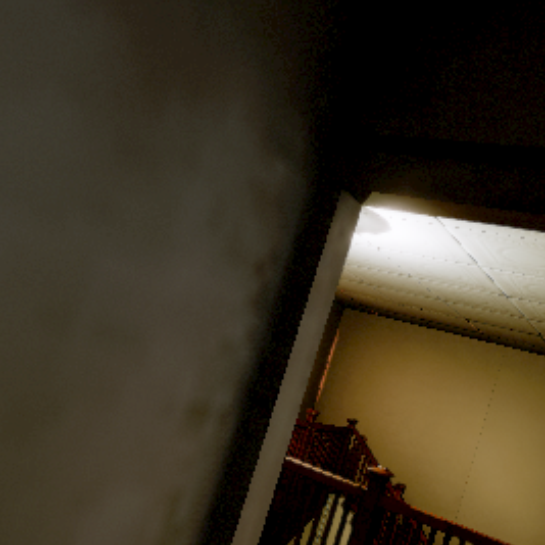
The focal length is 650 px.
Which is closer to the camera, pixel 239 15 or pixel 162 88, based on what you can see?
pixel 162 88

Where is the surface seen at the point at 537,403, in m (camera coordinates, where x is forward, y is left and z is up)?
(9.20, -3.92, -1.93)

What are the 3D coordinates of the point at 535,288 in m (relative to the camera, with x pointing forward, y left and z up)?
(5.48, -2.28, -0.15)

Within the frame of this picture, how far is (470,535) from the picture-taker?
3.59 metres

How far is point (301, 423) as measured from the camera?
7999mm

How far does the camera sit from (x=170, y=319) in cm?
164

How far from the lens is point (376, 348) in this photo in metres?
10.8

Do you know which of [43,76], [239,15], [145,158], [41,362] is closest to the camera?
[43,76]

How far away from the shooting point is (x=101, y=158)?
140cm

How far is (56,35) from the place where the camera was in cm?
128

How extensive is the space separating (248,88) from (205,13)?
219 mm

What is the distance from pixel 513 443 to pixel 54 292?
916cm

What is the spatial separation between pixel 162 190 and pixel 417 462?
30.5 ft

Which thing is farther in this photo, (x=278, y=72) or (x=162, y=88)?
(x=278, y=72)

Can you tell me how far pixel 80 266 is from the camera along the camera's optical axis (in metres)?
1.40

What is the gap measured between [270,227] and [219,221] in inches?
8.7

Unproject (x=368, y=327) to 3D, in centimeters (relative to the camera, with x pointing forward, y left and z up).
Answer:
(1103, -166, -97)

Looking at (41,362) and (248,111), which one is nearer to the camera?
(41,362)

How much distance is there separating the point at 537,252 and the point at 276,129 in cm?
318

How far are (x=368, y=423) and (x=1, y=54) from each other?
32.7ft

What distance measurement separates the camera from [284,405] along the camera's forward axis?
6.52 feet

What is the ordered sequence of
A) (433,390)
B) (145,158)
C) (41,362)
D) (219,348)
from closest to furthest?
(41,362)
(145,158)
(219,348)
(433,390)

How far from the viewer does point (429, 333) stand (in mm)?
10410
